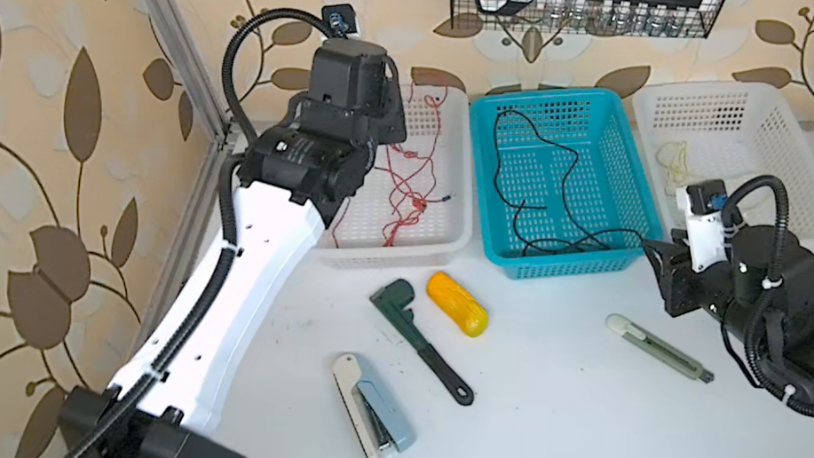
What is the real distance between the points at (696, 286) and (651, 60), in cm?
58.7
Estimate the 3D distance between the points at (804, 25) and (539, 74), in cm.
44.8
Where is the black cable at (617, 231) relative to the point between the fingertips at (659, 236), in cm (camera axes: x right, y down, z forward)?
0.5, 1.0, 28.4
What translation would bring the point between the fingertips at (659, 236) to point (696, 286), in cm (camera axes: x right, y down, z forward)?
1.0, 4.4, -10.6
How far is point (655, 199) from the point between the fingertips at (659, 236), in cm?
22.5
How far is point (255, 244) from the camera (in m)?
0.480
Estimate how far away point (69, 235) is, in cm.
85.7
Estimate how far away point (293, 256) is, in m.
0.509
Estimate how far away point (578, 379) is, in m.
0.917
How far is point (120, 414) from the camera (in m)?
0.406
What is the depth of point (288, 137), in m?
0.533
